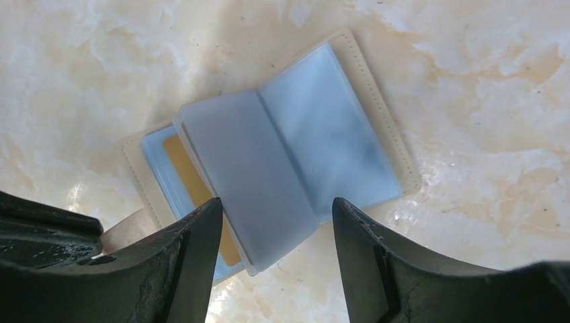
please estimate depth for pixel (x=83, y=48)
[cm]

Approximately 21.4 cm

Depth of pixel (x=286, y=103) from the viewer in cm?

Approximately 18.2 cm

What's the distance to pixel (x=308, y=63) from the camera position in cm?

Approximately 17.5 cm

depth from camera for pixel (x=509, y=37)
[cm]

Approximately 15.3 cm

Checking: how far is pixel (x=251, y=21) from my camera right now in cm?

Approximately 18.2 cm

i need the depth for pixel (x=530, y=138)
[cm]

Approximately 15.7 cm

depth of pixel (x=400, y=200)
[cm]

Approximately 17.8 cm

